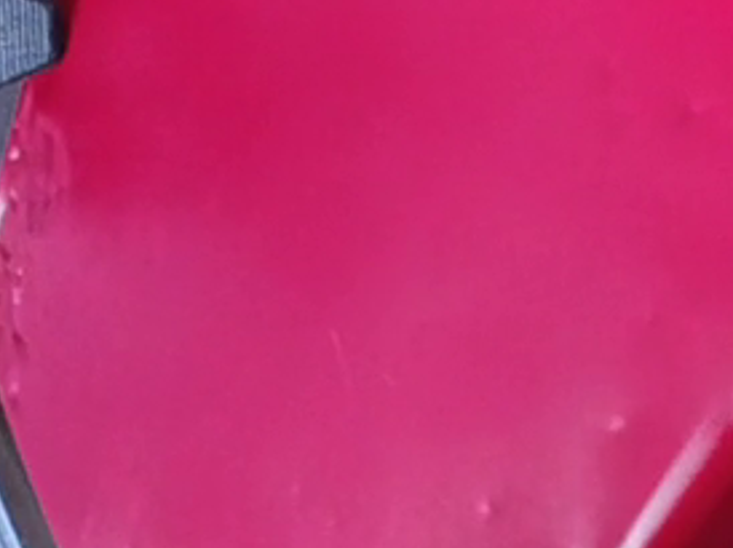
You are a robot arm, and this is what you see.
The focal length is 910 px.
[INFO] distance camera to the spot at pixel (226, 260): 12.8 cm
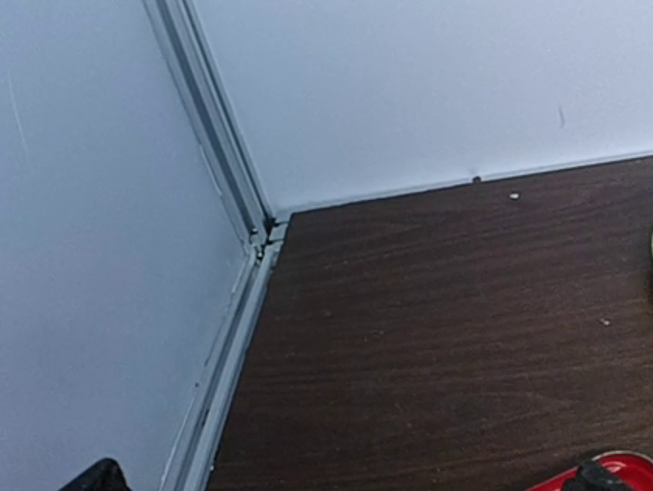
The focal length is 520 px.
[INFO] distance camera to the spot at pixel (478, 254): 36.8 cm
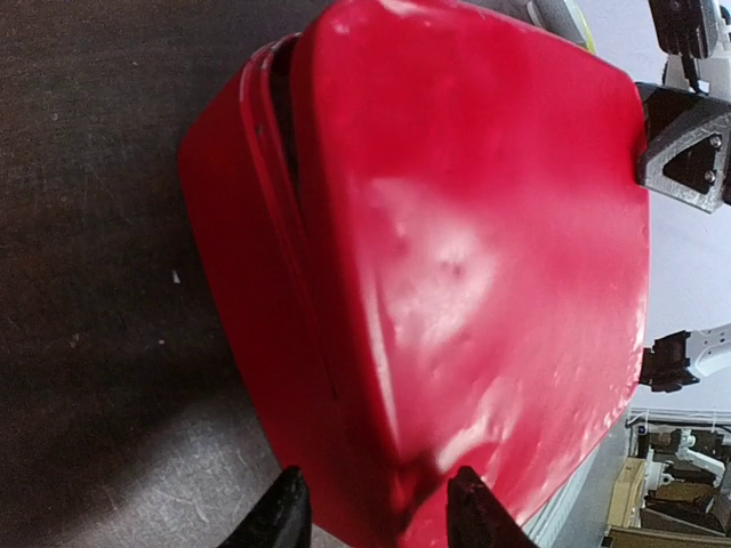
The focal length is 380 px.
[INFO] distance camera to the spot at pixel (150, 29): 10.3 cm
